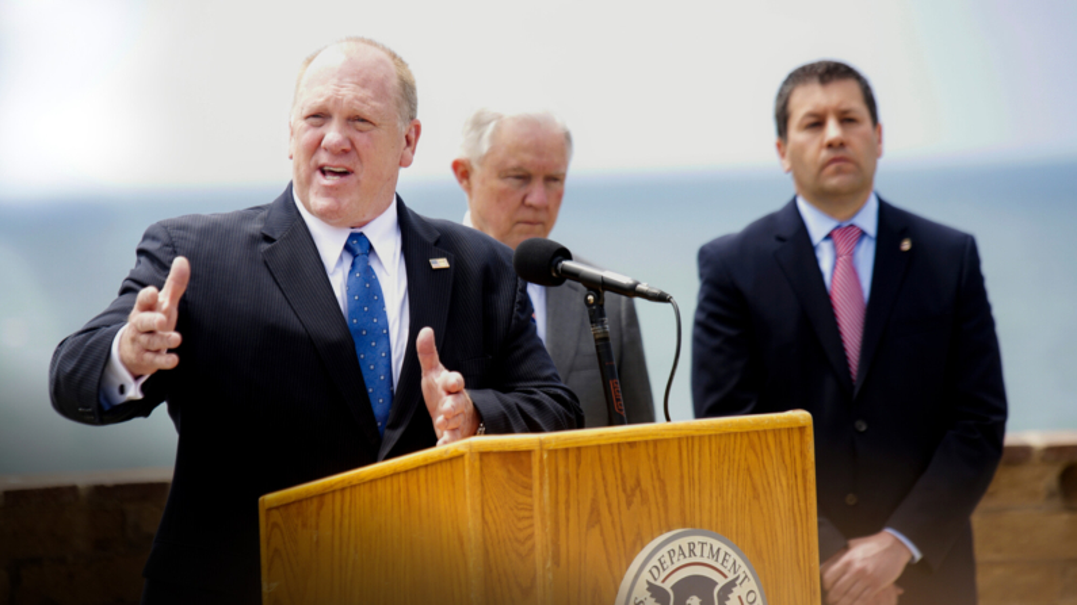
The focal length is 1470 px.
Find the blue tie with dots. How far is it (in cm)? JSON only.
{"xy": [369, 328], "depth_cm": 193.1}
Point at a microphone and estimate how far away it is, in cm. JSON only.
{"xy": [562, 268], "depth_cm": 177.9}
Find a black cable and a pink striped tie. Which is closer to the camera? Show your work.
Black cable: pixel (675, 360), depth ≈ 176.1 cm
Pink striped tie: pixel (848, 295), depth ≈ 248.9 cm
Depths: 176.1 < 248.9
Closer: black cable
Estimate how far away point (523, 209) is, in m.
2.756
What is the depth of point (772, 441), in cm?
159.5
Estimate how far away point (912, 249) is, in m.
2.505
